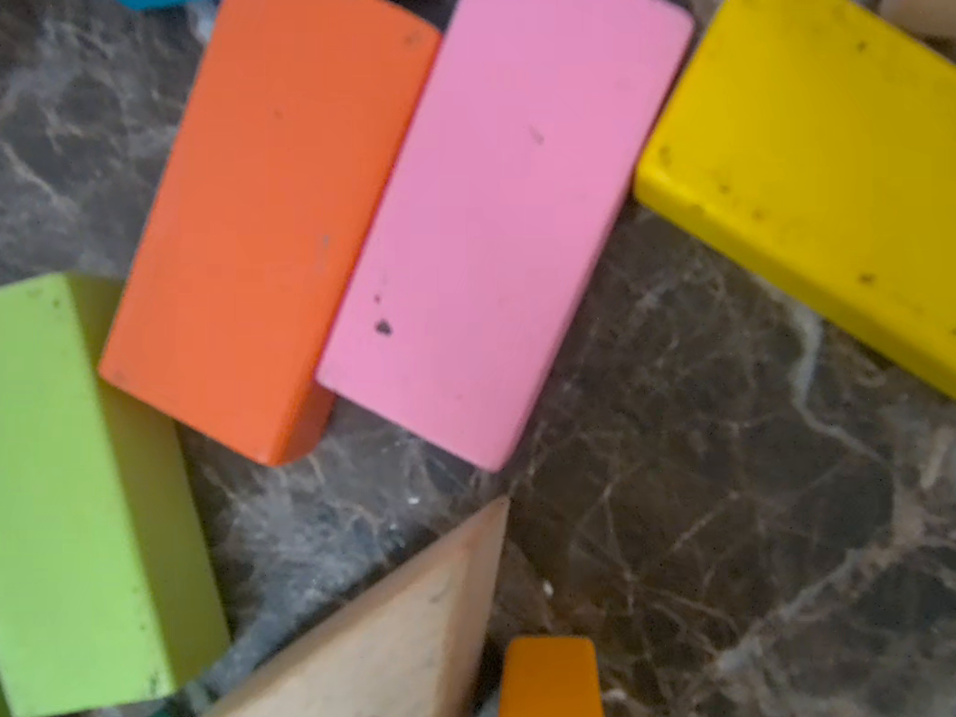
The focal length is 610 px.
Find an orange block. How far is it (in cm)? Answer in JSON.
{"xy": [316, 55], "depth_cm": 8.0}
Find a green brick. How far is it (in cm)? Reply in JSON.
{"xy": [57, 458], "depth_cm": 9.0}
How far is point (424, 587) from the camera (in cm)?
7.2
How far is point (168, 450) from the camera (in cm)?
9.9
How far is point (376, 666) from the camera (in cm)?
7.3
